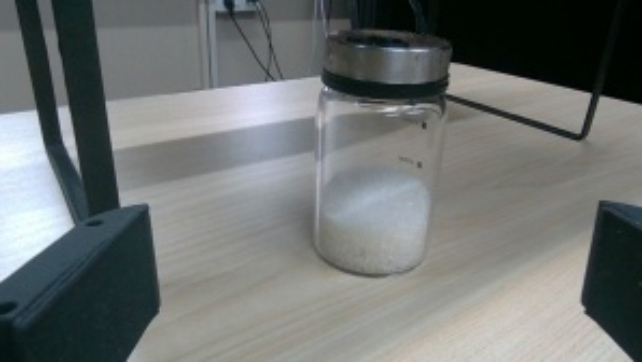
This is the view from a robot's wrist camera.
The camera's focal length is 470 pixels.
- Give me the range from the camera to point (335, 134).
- approx. 24.5 centimeters
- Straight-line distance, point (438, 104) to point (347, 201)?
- approx. 7.0 centimeters
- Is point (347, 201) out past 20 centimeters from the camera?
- yes
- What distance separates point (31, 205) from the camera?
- approx. 32.7 centimeters
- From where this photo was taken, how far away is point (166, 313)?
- approx. 23.4 centimeters
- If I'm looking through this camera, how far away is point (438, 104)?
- approx. 24.6 centimeters
